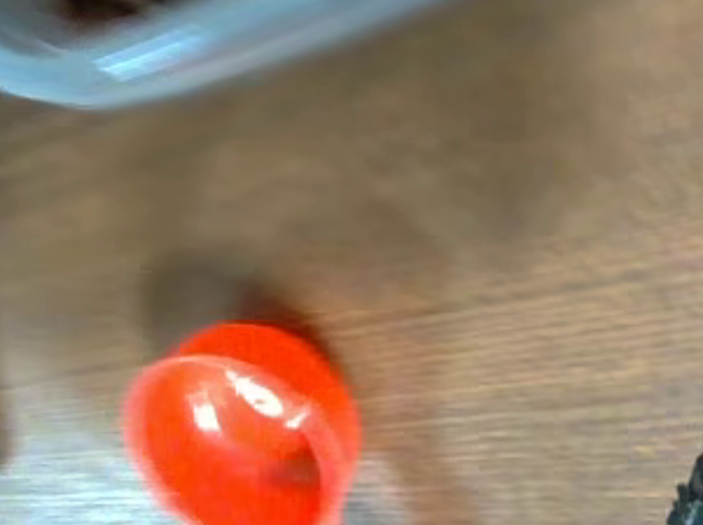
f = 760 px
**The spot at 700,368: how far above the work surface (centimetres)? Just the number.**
0.0

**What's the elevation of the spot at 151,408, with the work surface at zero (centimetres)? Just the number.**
3.3

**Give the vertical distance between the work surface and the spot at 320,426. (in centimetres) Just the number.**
2.4

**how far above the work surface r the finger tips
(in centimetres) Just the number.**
9.9

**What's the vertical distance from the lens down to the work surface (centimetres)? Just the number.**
17.5

